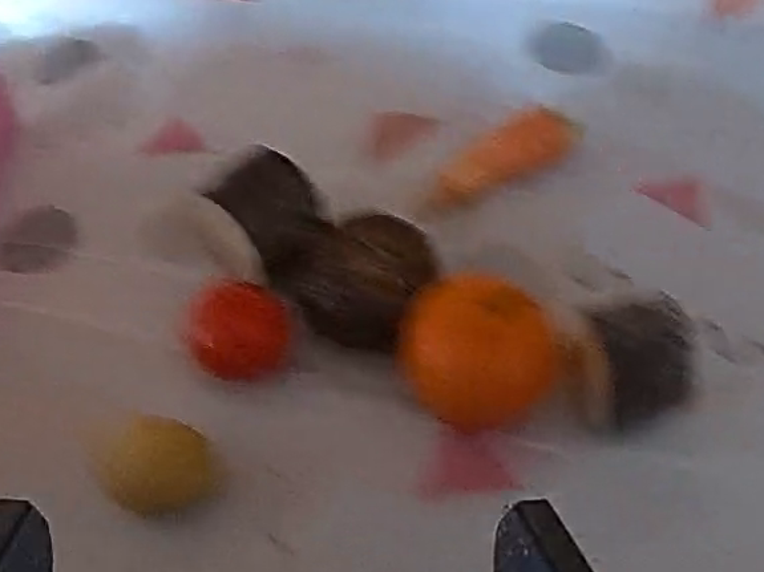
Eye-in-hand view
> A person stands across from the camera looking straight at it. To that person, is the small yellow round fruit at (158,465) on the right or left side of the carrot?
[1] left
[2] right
2
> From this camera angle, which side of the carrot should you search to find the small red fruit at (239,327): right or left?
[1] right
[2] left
2
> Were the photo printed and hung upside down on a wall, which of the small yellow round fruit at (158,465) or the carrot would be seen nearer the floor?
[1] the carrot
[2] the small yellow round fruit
1
